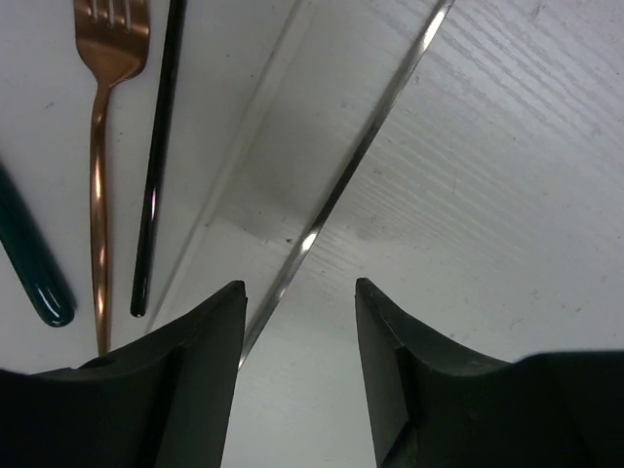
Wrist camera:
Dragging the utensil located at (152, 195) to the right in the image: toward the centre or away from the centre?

Toward the centre.

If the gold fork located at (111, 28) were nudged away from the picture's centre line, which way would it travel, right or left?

Left.

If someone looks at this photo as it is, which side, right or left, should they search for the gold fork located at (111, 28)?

Left.

